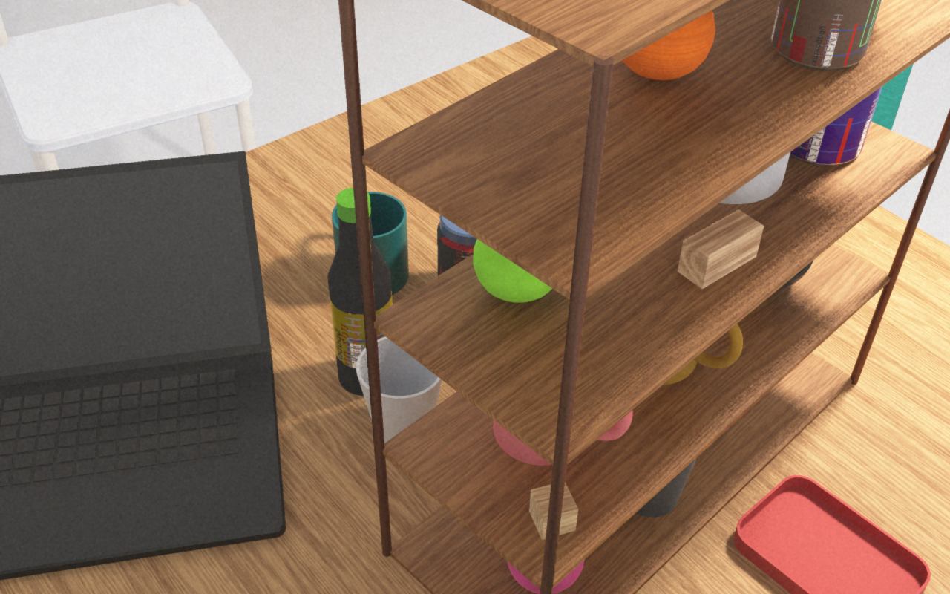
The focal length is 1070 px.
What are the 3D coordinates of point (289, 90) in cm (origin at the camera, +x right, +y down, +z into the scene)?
(-50.9, -56.8, 293.3)

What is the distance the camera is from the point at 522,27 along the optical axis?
1.629 ft

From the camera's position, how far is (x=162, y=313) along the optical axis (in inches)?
42.98

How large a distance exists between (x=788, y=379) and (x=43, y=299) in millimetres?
764

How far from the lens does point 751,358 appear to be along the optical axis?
3.051 feet

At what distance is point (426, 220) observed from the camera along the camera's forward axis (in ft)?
4.259

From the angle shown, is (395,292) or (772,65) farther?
(395,292)

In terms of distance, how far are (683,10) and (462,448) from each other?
446mm

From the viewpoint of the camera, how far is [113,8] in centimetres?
325.8

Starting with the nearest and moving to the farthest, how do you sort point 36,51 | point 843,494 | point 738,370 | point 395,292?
1. point 738,370
2. point 843,494
3. point 395,292
4. point 36,51

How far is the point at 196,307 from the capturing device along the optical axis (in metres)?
1.096

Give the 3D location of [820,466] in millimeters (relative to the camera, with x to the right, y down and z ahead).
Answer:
(334, 164, 1030)

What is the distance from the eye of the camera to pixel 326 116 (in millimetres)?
2841

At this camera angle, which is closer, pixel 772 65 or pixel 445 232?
pixel 772 65

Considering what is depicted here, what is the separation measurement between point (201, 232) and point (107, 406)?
0.197 m

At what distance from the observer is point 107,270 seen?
107.7cm

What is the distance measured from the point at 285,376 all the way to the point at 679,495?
41.8 centimetres
